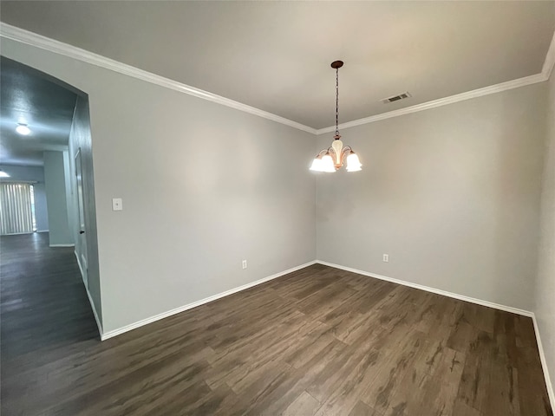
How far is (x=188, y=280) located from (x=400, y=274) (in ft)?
10.5

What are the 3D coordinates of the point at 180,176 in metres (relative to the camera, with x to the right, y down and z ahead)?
(-1.18, -0.39, 2.70)

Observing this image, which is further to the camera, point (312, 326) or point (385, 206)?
point (385, 206)

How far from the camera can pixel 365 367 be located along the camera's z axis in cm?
186

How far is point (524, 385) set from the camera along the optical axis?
168 cm

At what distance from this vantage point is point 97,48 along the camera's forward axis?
6.44 ft

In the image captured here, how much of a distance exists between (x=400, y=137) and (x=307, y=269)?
2.80 meters

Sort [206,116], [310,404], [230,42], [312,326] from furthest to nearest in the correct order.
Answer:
[206,116]
[312,326]
[230,42]
[310,404]

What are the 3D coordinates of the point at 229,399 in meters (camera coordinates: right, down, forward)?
(-0.34, 1.37, 1.58)

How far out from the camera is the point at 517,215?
2.63m

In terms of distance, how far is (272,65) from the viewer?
7.34 ft

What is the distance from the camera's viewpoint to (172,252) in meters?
2.66

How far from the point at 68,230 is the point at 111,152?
659cm

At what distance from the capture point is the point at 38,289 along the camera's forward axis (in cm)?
341

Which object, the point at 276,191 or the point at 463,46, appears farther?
the point at 276,191

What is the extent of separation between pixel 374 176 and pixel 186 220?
3.05 metres

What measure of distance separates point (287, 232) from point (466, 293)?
272cm

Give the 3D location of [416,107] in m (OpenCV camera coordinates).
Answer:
(2.05, -1.48, 3.25)

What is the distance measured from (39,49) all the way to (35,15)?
1.23ft

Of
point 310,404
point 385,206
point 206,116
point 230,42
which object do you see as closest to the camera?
point 310,404

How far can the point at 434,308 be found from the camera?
9.20ft

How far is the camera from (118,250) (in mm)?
2285

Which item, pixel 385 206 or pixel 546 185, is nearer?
pixel 546 185
